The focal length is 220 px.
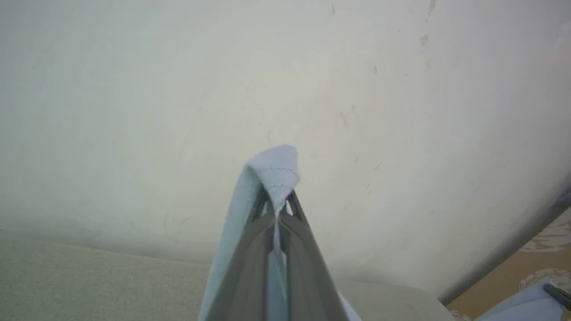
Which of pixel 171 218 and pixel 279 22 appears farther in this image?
pixel 171 218

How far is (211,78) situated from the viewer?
13.40 inches

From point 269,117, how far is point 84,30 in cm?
28.0

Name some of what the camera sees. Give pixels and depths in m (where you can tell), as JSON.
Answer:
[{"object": "pale wall", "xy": [178, 89], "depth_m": 0.338}, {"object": "garment", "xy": [274, 169]}]

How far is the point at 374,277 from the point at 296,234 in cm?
82.2

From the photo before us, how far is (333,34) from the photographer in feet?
1.138

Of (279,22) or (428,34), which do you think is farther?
(428,34)

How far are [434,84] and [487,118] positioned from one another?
0.656 feet

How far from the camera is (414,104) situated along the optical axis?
17.32 inches

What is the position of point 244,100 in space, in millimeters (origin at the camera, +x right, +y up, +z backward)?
(-64, 90, -366)

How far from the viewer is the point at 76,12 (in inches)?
10.56

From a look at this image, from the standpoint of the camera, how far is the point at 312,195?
1.629 ft

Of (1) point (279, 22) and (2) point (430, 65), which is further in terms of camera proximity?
(2) point (430, 65)

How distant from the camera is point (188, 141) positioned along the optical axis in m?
0.381

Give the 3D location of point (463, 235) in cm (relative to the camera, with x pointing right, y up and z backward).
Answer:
(61.9, -27.7, -73.8)

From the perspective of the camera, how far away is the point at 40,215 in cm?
38.8

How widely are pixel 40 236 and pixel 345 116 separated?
63.2cm

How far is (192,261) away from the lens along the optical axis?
0.518m
